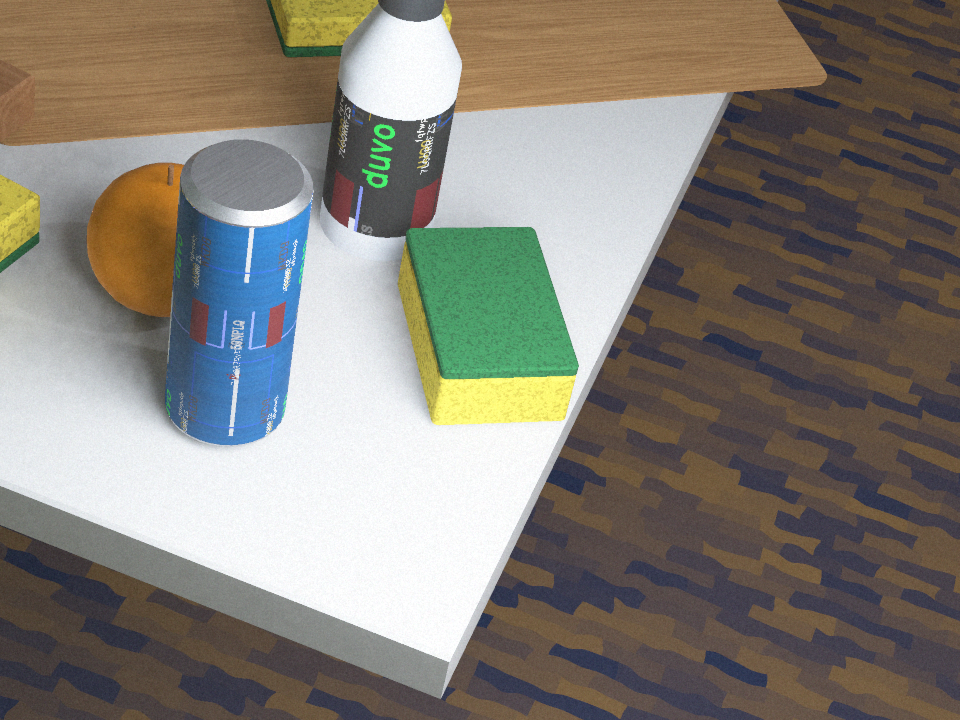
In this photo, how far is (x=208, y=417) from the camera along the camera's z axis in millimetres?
875

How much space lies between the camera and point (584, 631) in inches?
67.57

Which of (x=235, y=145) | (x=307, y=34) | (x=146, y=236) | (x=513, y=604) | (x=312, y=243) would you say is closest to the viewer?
(x=235, y=145)

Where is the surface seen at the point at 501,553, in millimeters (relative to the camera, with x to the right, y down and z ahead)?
(9, 83, 875)

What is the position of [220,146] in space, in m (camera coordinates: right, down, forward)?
(-0.105, -0.086, 0.827)

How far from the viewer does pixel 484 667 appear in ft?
5.488

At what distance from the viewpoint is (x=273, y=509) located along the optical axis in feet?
2.856

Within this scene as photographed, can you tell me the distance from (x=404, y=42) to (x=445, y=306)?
0.393 feet

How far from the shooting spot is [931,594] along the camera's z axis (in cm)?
180.8

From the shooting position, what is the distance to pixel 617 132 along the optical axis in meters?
1.101

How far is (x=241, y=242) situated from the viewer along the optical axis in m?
0.806

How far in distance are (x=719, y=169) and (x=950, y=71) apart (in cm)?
38.5

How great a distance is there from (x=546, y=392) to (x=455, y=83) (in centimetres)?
15.0

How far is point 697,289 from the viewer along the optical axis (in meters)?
2.057

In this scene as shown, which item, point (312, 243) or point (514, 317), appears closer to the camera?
point (514, 317)

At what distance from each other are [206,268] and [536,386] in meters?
0.171

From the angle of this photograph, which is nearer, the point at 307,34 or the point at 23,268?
the point at 23,268
